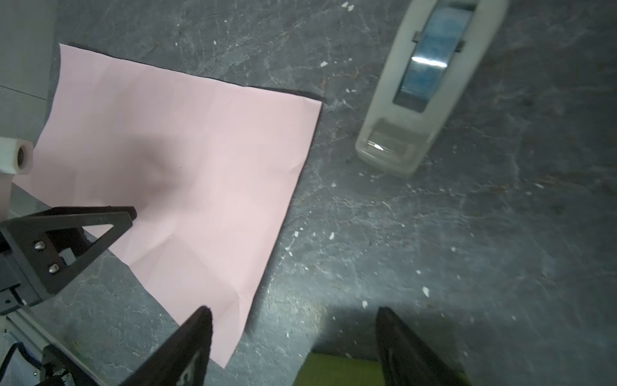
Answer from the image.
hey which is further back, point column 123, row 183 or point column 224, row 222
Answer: point column 123, row 183
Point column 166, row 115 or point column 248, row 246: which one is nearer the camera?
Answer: point column 248, row 246
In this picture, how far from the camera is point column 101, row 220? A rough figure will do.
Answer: 21 centimetres
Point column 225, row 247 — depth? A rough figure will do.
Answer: 25 centimetres
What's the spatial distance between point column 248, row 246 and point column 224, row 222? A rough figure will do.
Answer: 4 centimetres
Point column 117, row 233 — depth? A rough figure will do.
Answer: 22 centimetres
